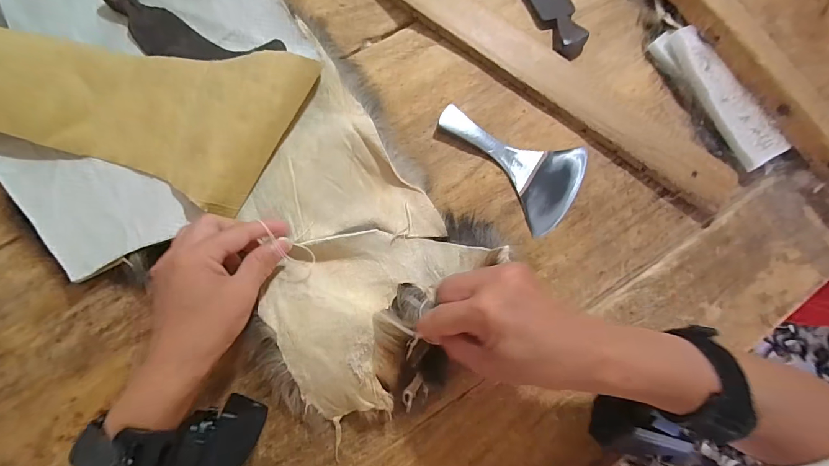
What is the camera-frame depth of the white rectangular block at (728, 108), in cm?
34.8
